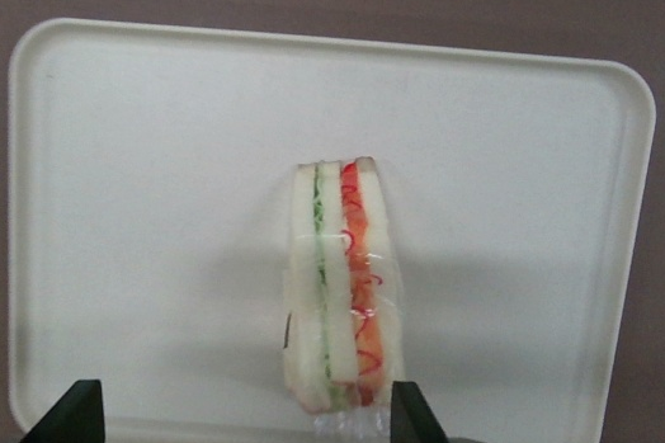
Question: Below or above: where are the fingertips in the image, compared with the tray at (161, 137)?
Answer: Below.

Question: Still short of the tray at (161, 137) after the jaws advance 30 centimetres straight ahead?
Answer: No.

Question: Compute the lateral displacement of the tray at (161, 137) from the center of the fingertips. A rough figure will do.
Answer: Left by 0.06 metres.

